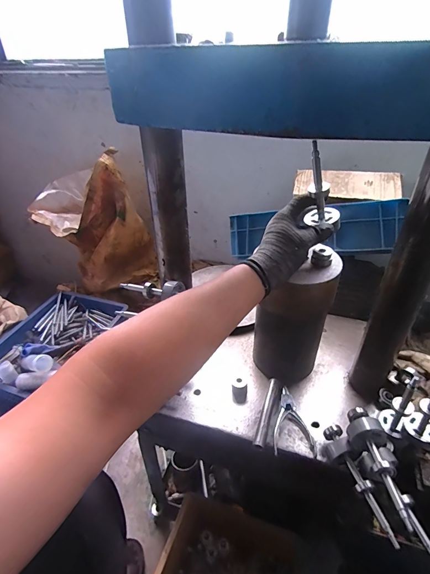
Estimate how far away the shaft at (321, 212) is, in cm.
48.1
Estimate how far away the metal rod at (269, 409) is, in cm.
59.1
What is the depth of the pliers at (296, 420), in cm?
57.6
